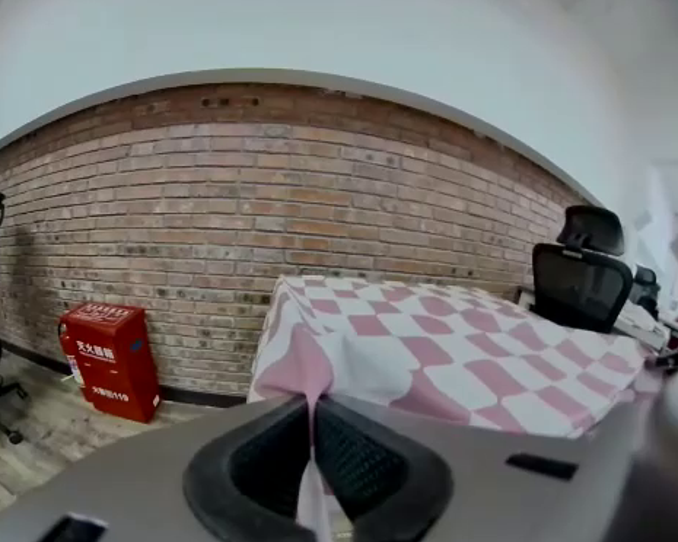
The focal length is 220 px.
The distance between the camera and the point at (x=264, y=92) comes out to 693 mm.
Along the camera's viewing axis, the point at (x=155, y=337) is 787 mm out.
The Euclidean distance from the point at (x=473, y=206) to the point at (x=155, y=337) measures 1613 mm.
